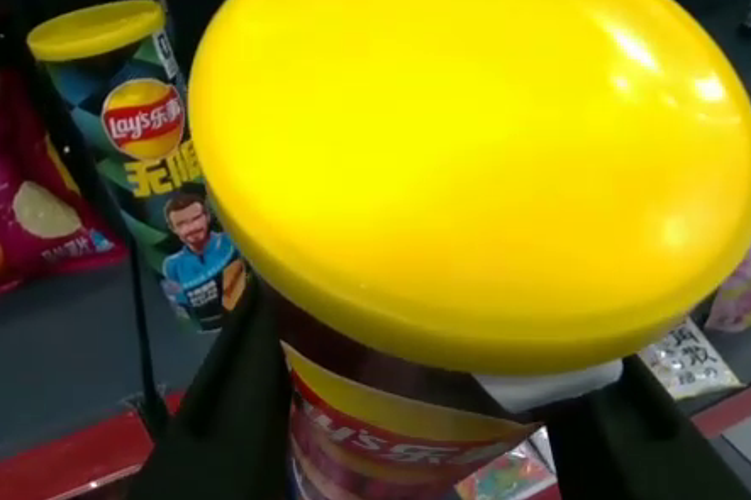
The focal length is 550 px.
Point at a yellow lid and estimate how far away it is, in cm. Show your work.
Position in the image: (89, 31)
Opposite edges: (29, 47), (162, 14)
Size in pixels = √((162 − 29)² + (47 − 14)²) = 137 px
Physical size ≈ 6.7 cm
Depth = focal length × physical size / size in pixels = 550 × 6.7 / 137 = 26.9 cm
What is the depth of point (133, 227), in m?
0.343
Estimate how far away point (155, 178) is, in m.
0.314
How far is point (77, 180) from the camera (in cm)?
51.3
